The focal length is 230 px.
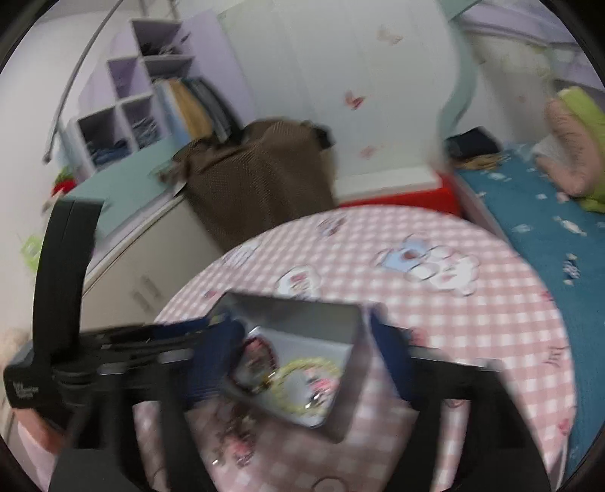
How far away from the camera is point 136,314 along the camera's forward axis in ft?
2.223

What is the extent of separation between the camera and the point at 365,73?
105.5 centimetres

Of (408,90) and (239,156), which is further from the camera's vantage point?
(408,90)

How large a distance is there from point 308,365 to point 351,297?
96 mm

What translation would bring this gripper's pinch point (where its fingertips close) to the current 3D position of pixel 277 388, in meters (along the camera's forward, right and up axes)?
(0.062, -0.020, -0.090)

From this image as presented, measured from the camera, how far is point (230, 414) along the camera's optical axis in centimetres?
18.1

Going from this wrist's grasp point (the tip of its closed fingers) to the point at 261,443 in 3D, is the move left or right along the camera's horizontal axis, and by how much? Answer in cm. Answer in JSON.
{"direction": "left", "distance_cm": 3.2}

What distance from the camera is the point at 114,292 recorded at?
61.2cm

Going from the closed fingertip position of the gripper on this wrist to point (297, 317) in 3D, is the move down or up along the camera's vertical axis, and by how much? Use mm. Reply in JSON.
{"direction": "down", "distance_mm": 22}

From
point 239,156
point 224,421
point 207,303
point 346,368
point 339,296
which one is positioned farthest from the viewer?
point 239,156

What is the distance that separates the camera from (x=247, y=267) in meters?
0.389

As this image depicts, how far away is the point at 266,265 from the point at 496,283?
0.327 meters

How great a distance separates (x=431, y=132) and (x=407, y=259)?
4.470ft

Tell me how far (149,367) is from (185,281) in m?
0.953

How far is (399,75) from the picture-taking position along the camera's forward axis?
100.2cm

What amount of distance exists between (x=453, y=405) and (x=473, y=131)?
57.96 inches

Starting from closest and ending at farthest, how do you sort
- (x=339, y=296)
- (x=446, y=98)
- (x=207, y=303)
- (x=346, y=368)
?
(x=346, y=368) < (x=339, y=296) < (x=207, y=303) < (x=446, y=98)

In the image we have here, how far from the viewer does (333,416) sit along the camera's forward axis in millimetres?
111

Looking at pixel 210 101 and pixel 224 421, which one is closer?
pixel 224 421

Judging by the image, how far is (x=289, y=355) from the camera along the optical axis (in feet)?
0.722

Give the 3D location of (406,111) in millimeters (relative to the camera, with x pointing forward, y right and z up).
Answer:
(1132, 666, 861)

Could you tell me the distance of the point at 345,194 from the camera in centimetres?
130.5

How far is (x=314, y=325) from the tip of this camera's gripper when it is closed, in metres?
0.080

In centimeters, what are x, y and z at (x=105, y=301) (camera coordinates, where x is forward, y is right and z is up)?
(57.5, -64.5, -16.6)

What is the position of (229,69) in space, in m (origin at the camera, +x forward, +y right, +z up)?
(1.147, -0.451, 1.196)

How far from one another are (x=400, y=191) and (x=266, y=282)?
3.601 feet

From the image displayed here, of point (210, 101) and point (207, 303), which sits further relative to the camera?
point (210, 101)
